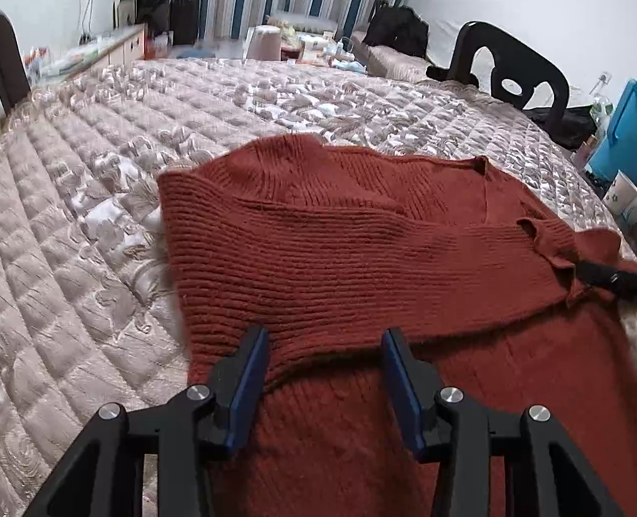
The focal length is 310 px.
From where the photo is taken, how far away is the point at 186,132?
0.221 meters

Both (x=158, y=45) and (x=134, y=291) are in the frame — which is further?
(x=158, y=45)

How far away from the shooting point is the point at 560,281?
0.178 meters

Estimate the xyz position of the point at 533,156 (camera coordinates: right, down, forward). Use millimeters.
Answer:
(337, -160, 381)

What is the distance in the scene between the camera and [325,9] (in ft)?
9.586

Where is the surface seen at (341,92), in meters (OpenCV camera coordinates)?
(0.027, -0.203, 0.339)

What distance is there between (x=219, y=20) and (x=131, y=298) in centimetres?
410.8

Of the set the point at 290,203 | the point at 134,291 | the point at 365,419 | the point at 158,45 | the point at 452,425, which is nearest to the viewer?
the point at 452,425

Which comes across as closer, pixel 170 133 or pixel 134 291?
pixel 134 291

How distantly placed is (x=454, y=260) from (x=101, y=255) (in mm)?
199

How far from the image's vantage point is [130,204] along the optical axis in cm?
16.4

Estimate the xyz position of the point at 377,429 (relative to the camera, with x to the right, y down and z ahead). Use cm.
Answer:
(2.3, 6.7, 10.6)

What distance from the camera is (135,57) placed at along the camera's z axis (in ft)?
5.919

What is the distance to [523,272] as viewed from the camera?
17.7cm

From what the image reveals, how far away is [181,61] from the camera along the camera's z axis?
1.114ft

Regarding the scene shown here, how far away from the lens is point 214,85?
0.292m

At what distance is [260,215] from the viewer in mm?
153

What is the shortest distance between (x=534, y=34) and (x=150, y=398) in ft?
9.120

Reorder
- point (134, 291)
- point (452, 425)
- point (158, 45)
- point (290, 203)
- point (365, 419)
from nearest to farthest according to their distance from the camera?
1. point (452, 425)
2. point (365, 419)
3. point (134, 291)
4. point (290, 203)
5. point (158, 45)

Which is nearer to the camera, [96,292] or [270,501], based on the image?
[270,501]

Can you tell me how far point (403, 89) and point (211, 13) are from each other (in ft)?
12.492

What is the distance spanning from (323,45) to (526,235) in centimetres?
182.3

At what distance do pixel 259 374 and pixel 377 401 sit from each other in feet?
0.164
